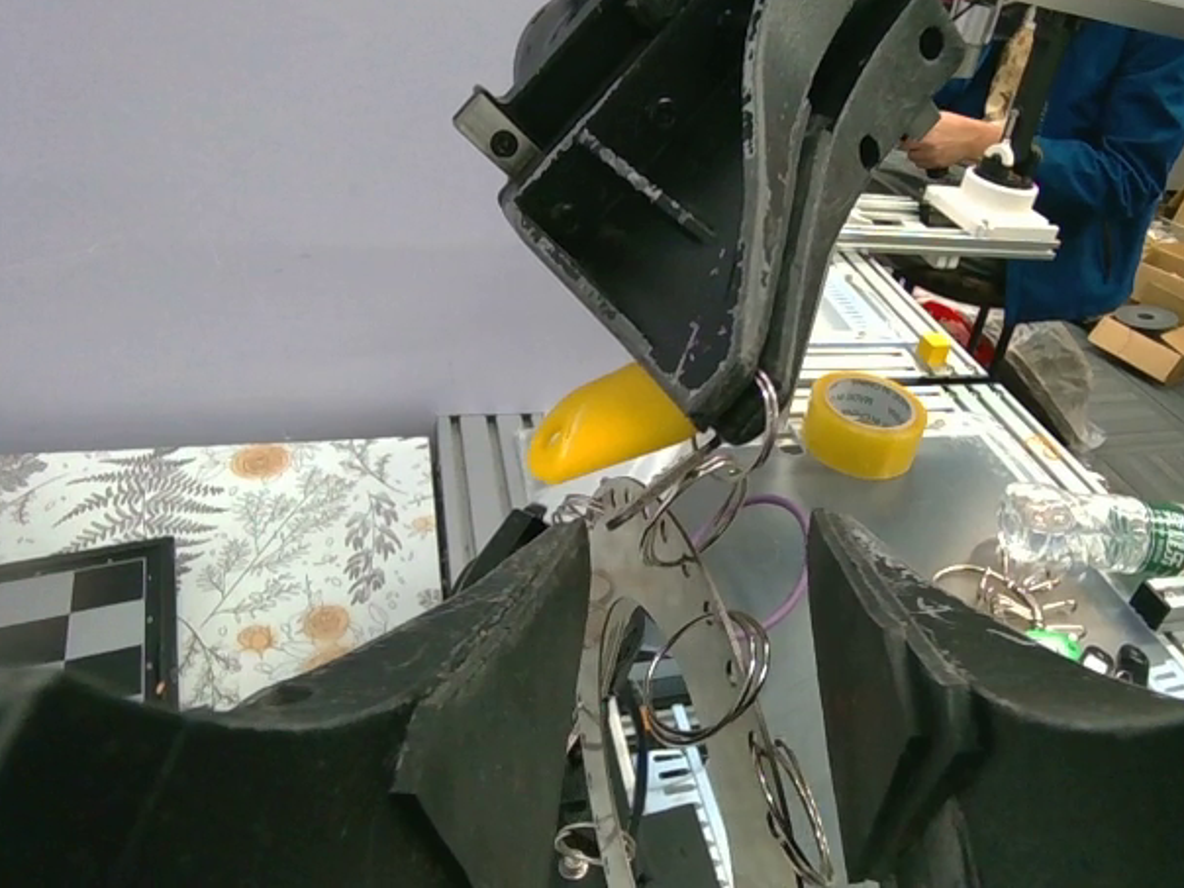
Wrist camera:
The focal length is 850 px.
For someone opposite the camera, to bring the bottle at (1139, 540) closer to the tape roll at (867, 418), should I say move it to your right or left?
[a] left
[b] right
[b]
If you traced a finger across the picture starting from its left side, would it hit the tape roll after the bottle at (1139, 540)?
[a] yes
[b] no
[b]
